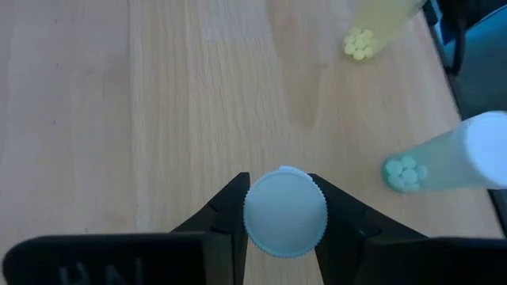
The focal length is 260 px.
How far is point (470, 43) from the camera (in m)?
0.212
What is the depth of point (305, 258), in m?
0.134
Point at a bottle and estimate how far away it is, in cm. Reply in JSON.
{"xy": [285, 213], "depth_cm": 7.9}
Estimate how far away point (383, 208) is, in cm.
14.0
